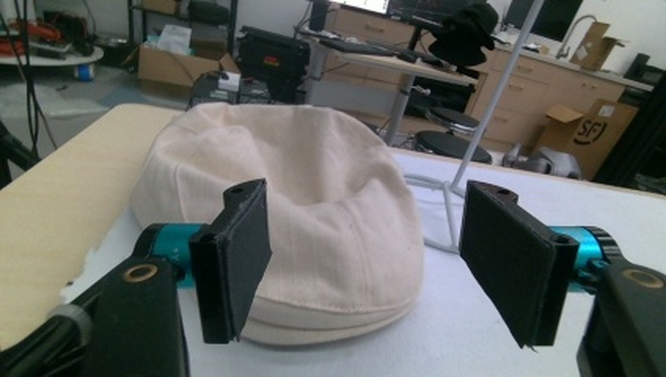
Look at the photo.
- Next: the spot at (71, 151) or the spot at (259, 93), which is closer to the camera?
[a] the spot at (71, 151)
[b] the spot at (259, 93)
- a
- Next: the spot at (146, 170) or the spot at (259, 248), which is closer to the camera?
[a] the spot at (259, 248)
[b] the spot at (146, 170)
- a
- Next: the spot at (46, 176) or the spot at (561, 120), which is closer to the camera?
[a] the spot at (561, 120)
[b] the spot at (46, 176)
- b
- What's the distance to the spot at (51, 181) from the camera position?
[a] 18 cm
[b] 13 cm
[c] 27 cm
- c
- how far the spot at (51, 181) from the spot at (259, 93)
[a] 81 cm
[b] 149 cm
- b
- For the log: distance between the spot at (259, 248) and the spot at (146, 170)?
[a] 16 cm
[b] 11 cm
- a
